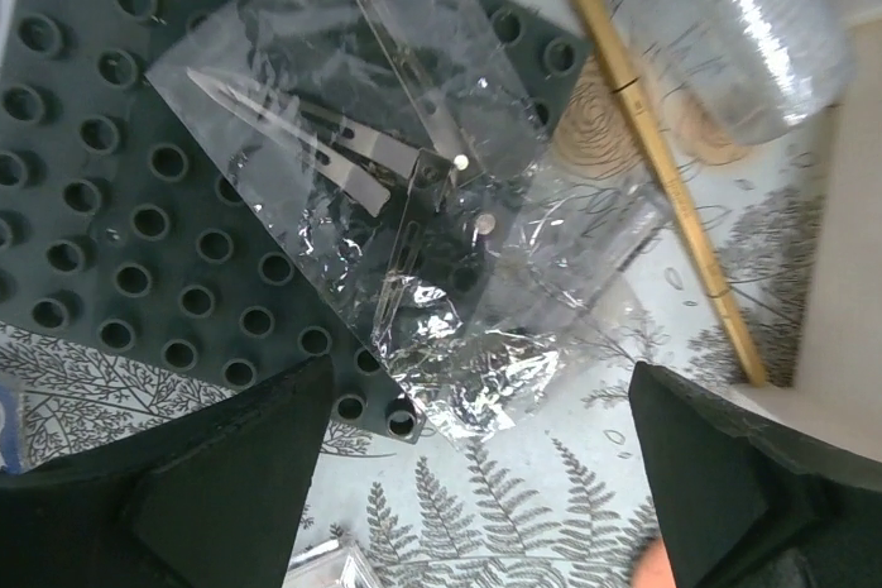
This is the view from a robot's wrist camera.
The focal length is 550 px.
<question>how far ahead along the gripper direction is the grey studded baseplate at (87, 215)
[mm]</question>
<answer>about 19mm</answer>
<question>how far do I still have to push forward to be even with the thin wooden brush handle at (675, 190)
[mm]</question>
<answer>about 53mm</answer>
<question>Is the grey studded baseplate at (87, 215) located at the right of the gripper, in this picture? (Y/N)</question>
<answer>N</answer>
